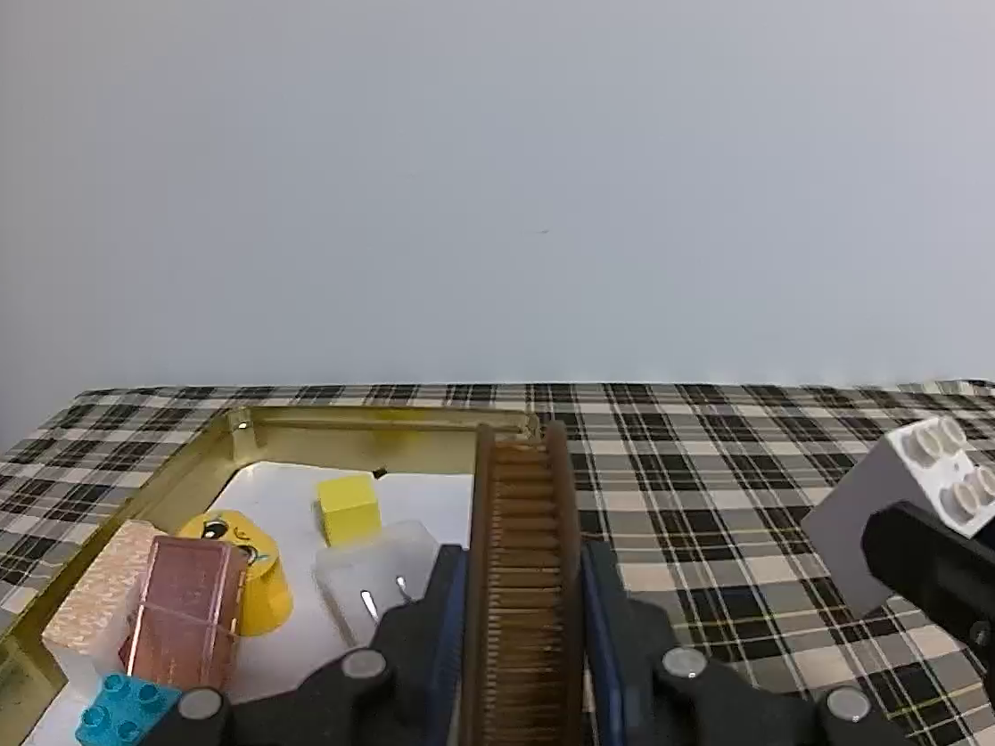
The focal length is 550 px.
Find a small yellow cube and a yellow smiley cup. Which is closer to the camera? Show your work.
Small yellow cube: at (349, 510), depth ~ 25.0 cm
Yellow smiley cup: at (245, 563), depth ~ 18.3 cm
Compare the depths: 18.3 < 25.0
Answer: yellow smiley cup
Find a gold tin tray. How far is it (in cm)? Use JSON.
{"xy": [361, 421], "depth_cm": 31.0}
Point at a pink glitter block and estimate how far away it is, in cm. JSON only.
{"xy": [187, 621], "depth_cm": 15.8}
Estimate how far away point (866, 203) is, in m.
0.419
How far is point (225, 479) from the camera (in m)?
0.297
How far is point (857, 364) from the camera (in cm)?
49.0
